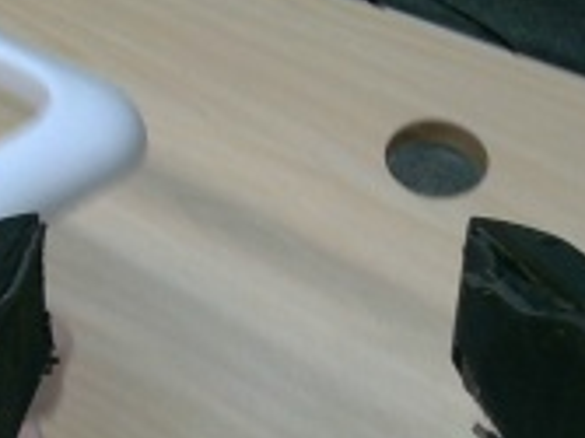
- Less than 90 cm between the lens and the spot at 327,275? True or false?
- true
- From where the camera stands, is the spot at 439,327 or the spot at 75,61 closer? Reply in plain English.
- Between the spot at 75,61 and the spot at 439,327, the nearer to the camera turns out to be the spot at 439,327.
- the spot at 401,411 or the spot at 576,50 nearer to camera
Reply in plain English.
- Of the two, the spot at 401,411 and the spot at 576,50, the one nearest the camera is the spot at 401,411.
- How far from the spot at 439,327 is the spot at 401,411? Reply in plain English.
- Straight-line distance, the spot at 401,411 to the spot at 439,327: 4.3 cm.
- Give me the depth of the spot at 397,145. Reply in plain English.
- The camera depth at the spot at 397,145 is 40.4 cm.
- In this photo, does the spot at 555,5 lie less than 240 cm from the point the shot was taken from? True or false?
- true
